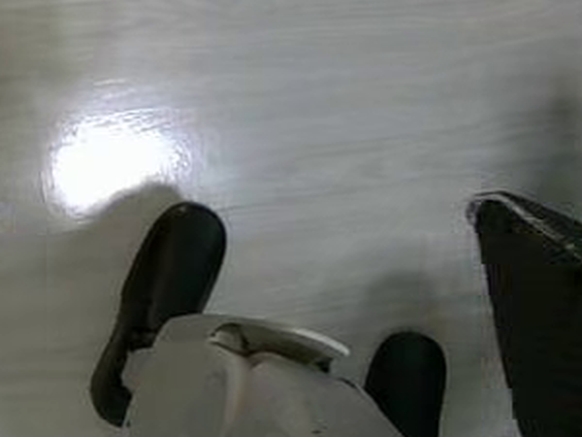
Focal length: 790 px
So is the point at <136, 204> further from the camera than 300 millimeters, would you say?
=> Yes
What distance separates the point at <32, 171> from the camera? Measure in mm.
=> Around 634 millimeters
In this picture, how far from the camera is the point at <99, 265>? Measure in mm.
=> Around 660 millimeters
Guess how far the point at <61, 90> is from the lens. Measure in mm.
=> Around 630 millimeters
How far back from the lens is the point at <323, 28>? Measure in mm.
=> Around 681 millimeters
